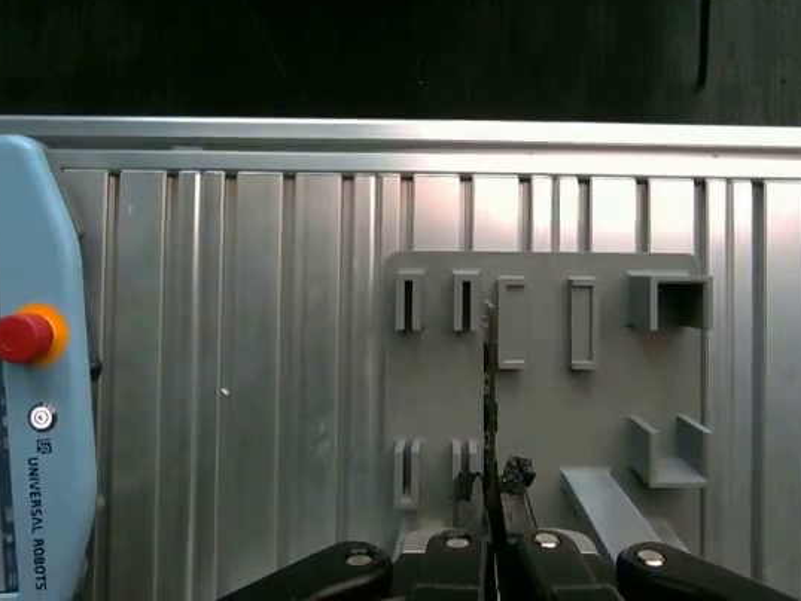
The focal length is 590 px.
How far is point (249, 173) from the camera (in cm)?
39.4
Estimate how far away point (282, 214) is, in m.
0.394
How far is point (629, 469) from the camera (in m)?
0.385
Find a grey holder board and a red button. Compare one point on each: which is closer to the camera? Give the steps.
Grey holder board: pixel (579, 371), depth ≈ 38.6 cm
Red button: pixel (24, 336), depth ≈ 33.1 cm
Compare the depths: 33.1 < 38.6
Closer: red button
